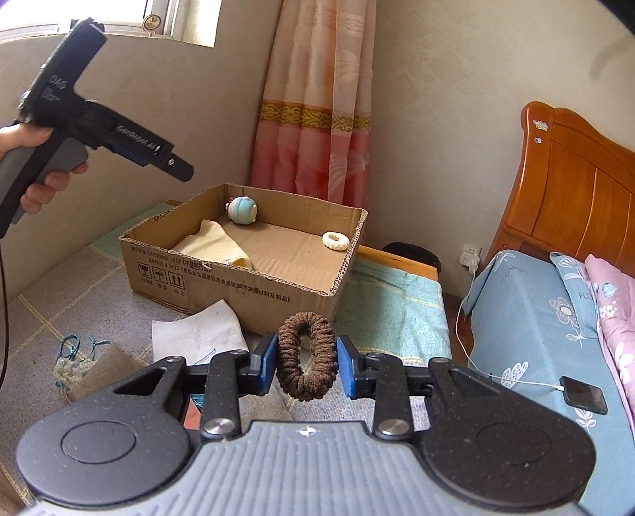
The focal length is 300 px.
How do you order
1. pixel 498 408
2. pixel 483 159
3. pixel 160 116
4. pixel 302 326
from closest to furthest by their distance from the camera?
pixel 498 408 < pixel 302 326 < pixel 160 116 < pixel 483 159

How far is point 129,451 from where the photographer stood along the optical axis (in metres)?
0.04

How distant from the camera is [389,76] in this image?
95.7 cm

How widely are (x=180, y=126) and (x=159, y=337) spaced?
48.7 cm

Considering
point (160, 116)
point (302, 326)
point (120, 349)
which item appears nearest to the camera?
point (302, 326)

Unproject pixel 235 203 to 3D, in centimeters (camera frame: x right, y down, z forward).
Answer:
(-11.9, -11.3, 46.2)

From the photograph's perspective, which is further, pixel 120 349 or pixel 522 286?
pixel 522 286

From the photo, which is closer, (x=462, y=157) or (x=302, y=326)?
(x=302, y=326)

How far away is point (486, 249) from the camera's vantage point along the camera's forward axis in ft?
3.77

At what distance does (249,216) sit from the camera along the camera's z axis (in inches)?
18.46

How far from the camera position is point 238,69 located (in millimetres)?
638

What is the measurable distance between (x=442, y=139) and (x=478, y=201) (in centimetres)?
30.3

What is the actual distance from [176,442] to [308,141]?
0.87 meters

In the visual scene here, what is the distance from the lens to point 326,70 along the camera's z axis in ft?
2.32

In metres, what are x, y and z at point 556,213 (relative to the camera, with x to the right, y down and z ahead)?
(0.930, -0.223, 0.800)

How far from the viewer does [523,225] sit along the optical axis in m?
0.87

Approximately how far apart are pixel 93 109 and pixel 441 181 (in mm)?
1208

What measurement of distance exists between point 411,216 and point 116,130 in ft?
3.94

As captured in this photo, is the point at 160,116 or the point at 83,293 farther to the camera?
the point at 160,116

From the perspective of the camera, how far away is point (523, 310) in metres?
0.64

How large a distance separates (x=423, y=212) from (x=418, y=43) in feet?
2.41

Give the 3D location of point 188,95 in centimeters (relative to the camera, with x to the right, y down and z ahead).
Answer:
(-26.2, -38.7, 52.2)

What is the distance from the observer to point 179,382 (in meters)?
0.08
